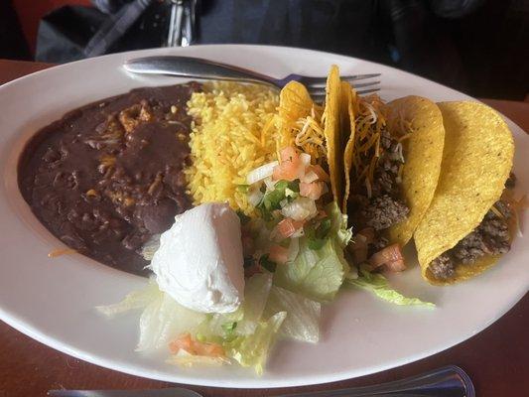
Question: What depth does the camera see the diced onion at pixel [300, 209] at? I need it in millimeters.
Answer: Depth: 494 millimeters.

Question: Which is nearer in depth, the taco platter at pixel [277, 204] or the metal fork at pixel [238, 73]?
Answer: It looks like the taco platter is nearer.

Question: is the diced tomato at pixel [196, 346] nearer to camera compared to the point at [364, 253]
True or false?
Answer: true

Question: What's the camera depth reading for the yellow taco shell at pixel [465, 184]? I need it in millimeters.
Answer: About 508 millimeters.

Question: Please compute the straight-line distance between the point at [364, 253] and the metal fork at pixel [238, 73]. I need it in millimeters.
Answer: Estimated: 202 millimeters.

